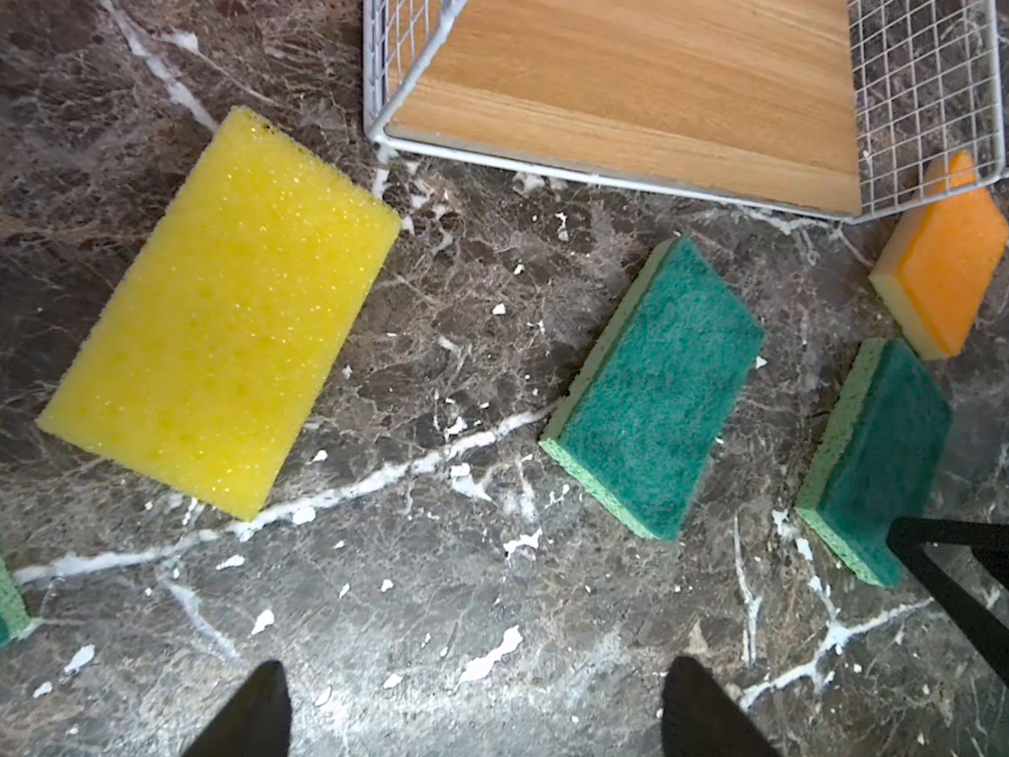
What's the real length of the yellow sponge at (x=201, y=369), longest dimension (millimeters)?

About 114 mm.

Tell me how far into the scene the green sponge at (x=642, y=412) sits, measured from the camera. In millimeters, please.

Maybe 262 mm.

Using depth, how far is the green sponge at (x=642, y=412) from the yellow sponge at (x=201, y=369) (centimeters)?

I'd say 17.9 cm.

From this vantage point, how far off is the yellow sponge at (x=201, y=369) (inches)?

Looks like 7.5 in.

